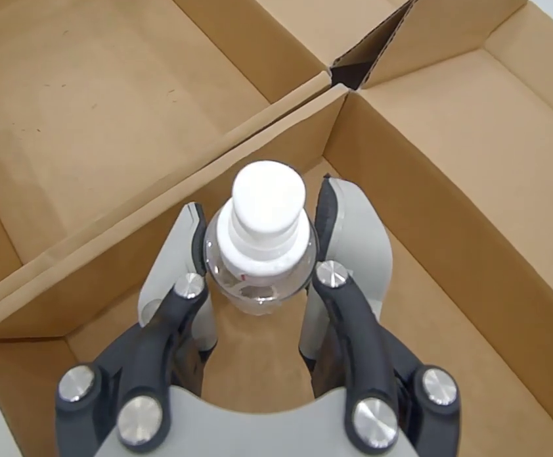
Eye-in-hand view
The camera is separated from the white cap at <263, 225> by 7.7cm.
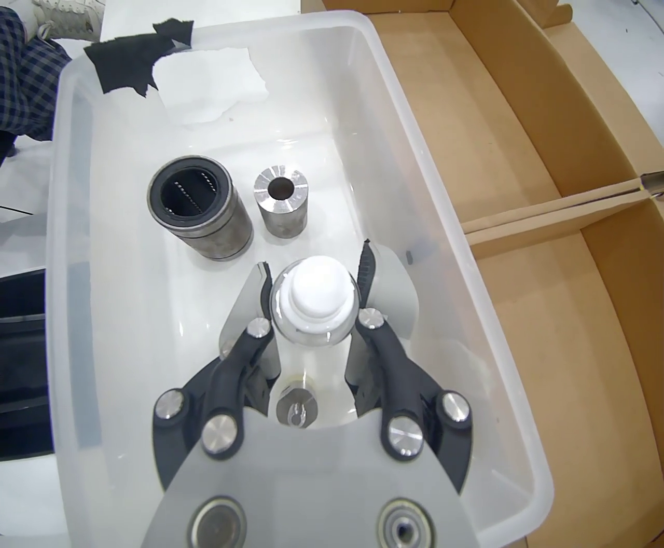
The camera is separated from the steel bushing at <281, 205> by 17.0cm.
